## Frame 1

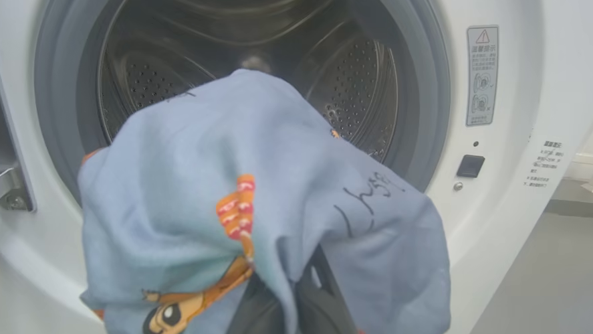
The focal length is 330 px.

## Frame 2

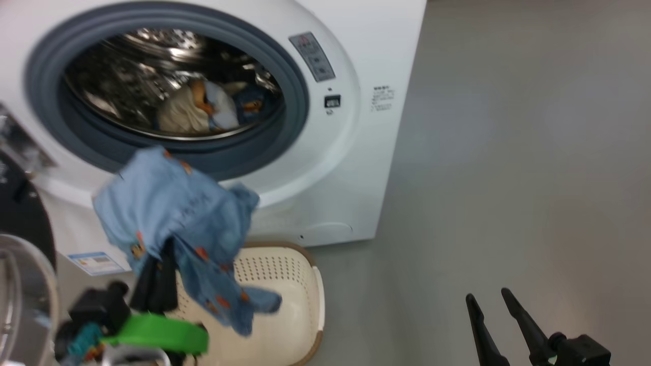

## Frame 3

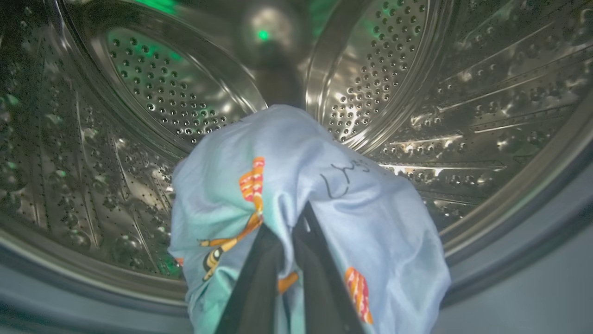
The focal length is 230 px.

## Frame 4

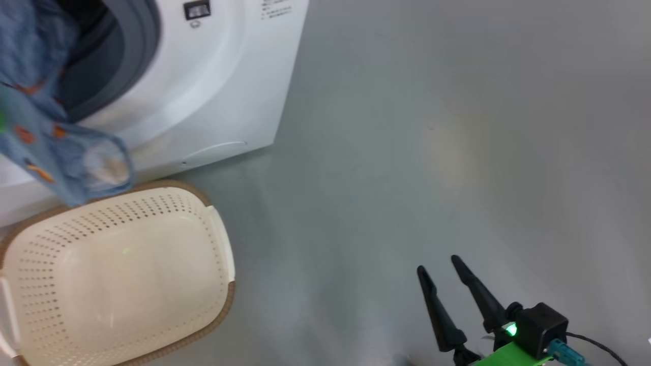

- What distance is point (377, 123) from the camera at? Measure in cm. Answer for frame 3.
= 34.1
